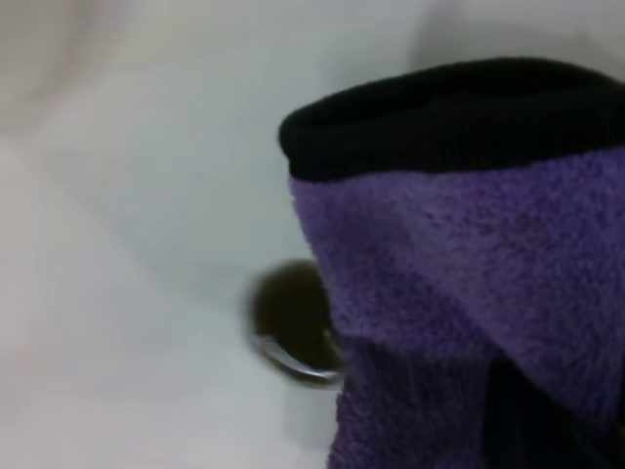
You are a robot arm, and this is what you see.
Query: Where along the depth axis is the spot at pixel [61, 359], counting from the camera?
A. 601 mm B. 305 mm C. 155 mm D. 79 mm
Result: C
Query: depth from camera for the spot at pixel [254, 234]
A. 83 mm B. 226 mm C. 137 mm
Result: C
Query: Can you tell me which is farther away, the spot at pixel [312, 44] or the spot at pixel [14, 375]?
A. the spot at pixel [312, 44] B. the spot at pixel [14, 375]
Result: B
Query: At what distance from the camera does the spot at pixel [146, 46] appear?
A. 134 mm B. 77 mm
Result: A
